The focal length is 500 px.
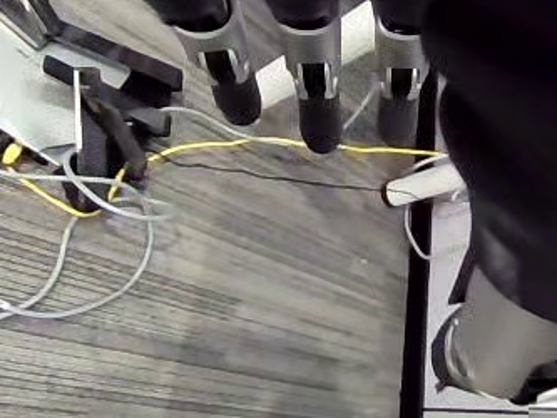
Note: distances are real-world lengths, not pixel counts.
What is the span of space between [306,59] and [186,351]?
0.650 metres

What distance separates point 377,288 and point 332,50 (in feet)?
2.948

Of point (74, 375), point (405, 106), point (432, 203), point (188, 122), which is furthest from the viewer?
point (432, 203)

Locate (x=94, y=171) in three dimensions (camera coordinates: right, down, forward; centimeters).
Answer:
(-21.4, -4.4, 66.0)

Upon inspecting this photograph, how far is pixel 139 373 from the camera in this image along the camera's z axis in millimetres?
685

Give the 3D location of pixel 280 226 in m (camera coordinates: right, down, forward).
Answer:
(0.006, 0.032, 0.879)

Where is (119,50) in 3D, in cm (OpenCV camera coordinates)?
(-20.8, -21.3, 73.7)

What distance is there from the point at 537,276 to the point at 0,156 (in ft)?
2.213

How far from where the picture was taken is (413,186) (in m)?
1.004

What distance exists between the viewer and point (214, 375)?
2.436ft

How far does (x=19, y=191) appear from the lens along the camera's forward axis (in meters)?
0.658

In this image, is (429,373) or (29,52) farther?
(429,373)

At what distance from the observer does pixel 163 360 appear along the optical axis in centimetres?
70.6

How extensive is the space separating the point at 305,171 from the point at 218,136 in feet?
0.599

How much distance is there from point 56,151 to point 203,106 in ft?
0.815

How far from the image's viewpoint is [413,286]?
1.028m

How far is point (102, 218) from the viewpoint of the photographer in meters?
0.709

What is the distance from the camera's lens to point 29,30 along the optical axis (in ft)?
2.216

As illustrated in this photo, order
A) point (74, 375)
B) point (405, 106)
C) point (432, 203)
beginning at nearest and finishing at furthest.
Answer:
point (405, 106), point (74, 375), point (432, 203)

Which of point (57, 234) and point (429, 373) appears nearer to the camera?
point (57, 234)

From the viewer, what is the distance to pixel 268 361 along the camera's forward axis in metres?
0.797

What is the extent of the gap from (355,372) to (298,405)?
140mm
